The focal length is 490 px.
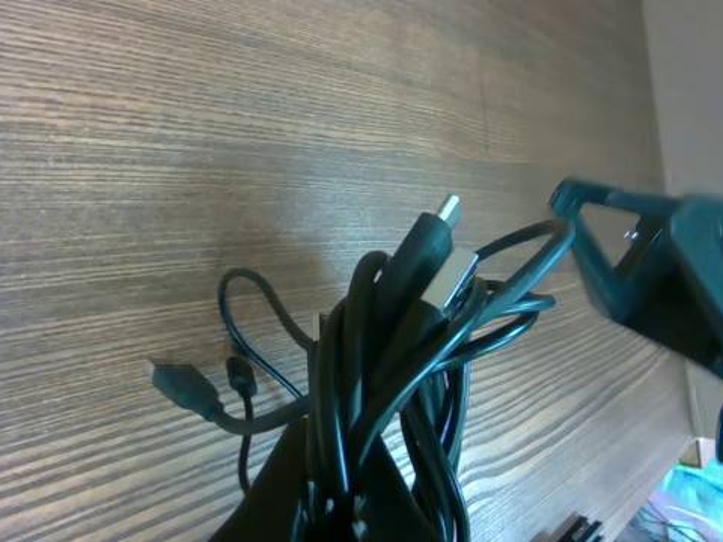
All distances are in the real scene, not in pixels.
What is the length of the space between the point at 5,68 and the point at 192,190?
0.09 metres

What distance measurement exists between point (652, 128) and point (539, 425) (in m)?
0.51

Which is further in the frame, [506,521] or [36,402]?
[506,521]

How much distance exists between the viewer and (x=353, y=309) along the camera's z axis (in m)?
0.10

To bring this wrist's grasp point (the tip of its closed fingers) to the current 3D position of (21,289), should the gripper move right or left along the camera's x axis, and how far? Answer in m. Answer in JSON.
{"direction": "left", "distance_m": 0.125}

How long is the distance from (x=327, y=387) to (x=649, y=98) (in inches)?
31.95

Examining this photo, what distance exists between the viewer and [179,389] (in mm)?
217

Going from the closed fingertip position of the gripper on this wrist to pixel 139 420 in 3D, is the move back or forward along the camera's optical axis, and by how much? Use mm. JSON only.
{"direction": "forward", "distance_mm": 112}

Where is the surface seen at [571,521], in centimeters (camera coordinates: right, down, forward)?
(19.8, 23.7, 46.8)

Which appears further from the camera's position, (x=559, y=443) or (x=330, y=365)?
(x=559, y=443)

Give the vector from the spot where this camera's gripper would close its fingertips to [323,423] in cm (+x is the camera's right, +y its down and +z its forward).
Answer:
(0.0, -0.8, -1.2)

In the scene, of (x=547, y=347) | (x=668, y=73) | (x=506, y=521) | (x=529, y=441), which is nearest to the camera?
(x=506, y=521)

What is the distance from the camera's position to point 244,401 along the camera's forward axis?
0.24 meters

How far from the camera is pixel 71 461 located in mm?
188

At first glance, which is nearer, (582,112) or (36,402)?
(36,402)

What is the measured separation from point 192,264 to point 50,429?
3.53 inches

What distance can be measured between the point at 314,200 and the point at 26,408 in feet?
0.57

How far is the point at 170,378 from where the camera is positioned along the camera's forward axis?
21.5cm

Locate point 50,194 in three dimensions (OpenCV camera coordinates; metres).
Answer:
(-0.126, -0.031, 0.190)

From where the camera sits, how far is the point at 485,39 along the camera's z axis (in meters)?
0.43

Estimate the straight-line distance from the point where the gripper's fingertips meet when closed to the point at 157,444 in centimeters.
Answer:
15.0

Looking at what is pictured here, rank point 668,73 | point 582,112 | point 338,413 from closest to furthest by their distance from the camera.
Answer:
1. point 338,413
2. point 582,112
3. point 668,73

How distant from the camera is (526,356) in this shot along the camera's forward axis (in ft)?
1.42

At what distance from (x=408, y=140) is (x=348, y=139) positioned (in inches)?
2.30

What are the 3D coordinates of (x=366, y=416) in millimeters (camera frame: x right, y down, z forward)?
(1, 26, 88)

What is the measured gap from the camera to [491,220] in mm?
411

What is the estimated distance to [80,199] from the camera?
0.648 ft
